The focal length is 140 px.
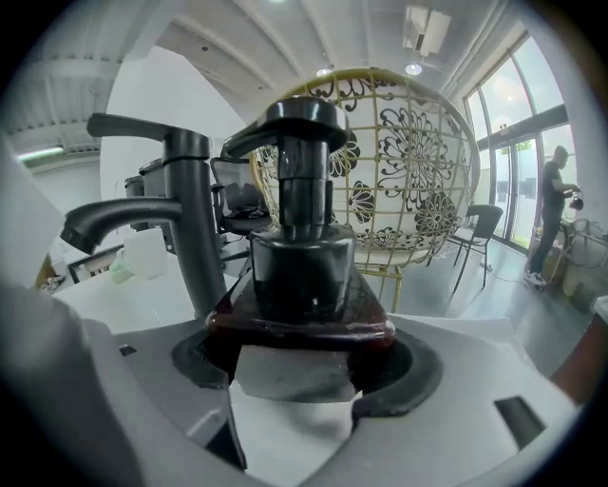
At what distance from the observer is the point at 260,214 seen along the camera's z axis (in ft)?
3.96

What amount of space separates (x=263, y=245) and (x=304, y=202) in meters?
0.03

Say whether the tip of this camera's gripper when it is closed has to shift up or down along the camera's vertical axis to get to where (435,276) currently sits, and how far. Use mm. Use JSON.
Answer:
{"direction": "down", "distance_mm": 268}

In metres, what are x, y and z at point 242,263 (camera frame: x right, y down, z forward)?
(-0.552, 0.206, 1.231)

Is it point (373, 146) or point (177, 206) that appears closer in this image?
point (177, 206)

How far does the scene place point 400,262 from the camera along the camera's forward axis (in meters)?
0.26

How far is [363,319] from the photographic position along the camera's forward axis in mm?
70

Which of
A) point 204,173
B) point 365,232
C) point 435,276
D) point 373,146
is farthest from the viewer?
point 435,276

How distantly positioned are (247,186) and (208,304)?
50.27 inches

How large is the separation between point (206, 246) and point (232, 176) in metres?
1.28

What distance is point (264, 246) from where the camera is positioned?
7.4 centimetres

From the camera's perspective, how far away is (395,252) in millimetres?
245

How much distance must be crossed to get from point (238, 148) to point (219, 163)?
1.34m

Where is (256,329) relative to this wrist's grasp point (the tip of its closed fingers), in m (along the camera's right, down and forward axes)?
(-0.017, -0.007, -0.041)

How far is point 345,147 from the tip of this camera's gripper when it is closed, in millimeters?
189

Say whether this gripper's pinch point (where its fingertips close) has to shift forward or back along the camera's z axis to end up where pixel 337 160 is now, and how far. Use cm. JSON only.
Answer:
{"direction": "forward", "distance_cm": 6.7}

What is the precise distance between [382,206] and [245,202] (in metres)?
1.19

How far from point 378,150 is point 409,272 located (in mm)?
1373

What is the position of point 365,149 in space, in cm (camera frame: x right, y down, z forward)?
(7.7, -11.5, 15.3)

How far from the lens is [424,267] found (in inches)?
45.38

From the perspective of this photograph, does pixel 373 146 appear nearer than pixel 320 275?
No

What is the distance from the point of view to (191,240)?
0.10m

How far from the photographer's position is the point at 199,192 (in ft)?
0.32

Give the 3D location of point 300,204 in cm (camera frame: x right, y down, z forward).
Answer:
(-0.2, -2.1, 7.8)

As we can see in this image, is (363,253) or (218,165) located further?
(218,165)

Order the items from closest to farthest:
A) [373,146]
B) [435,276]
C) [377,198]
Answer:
[373,146] → [377,198] → [435,276]

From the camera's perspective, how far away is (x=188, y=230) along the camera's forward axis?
0.320ft
